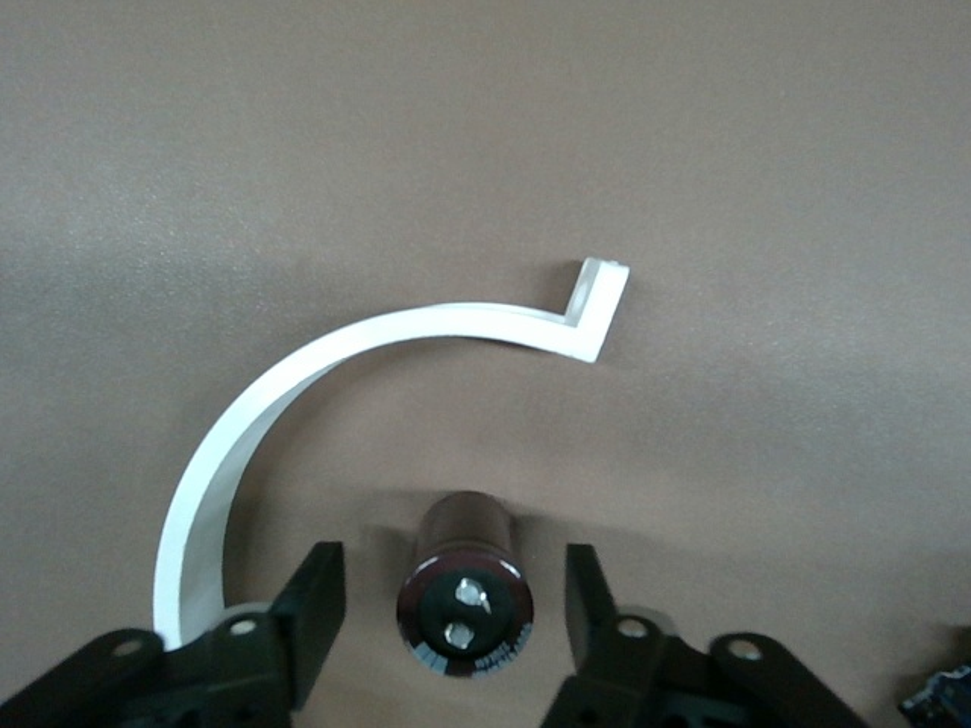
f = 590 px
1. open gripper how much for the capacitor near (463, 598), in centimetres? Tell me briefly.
For the capacitor near (463, 598), the width is 2.5 centimetres.
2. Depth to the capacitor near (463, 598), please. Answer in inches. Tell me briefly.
From the lens, the capacitor near (463, 598) is about 4.7 inches away.
